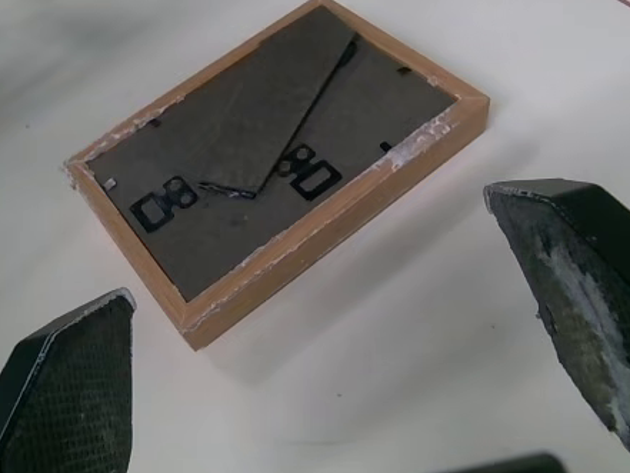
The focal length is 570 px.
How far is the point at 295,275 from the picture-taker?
21.1cm

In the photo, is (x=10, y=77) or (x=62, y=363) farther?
(x=10, y=77)

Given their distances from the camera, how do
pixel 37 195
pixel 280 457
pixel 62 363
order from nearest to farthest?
pixel 62 363
pixel 280 457
pixel 37 195

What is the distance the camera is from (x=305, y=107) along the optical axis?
0.766 ft

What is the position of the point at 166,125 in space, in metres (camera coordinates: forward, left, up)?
(0.242, 0.065, 0.049)

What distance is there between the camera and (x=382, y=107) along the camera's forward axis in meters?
0.231

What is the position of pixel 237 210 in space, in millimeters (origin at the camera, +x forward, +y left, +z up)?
(213, 29, 10)

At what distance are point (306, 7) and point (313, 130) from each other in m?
0.077

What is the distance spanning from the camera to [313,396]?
0.190m

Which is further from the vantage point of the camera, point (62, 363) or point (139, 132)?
point (139, 132)

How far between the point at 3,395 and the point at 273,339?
0.137 metres

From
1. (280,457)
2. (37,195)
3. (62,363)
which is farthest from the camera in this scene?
(37,195)

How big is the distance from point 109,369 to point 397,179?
0.152m

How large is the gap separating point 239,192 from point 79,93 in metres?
0.146

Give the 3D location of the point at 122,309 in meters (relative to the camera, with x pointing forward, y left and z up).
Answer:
(0.100, 0.035, -0.013)

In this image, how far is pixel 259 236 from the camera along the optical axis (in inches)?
8.09

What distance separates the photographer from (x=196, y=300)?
19.4cm

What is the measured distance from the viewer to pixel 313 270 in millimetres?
212

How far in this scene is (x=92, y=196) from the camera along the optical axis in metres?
0.229

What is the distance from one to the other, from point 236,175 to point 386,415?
104 mm

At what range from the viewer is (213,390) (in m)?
0.194

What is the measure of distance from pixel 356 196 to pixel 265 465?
0.099m
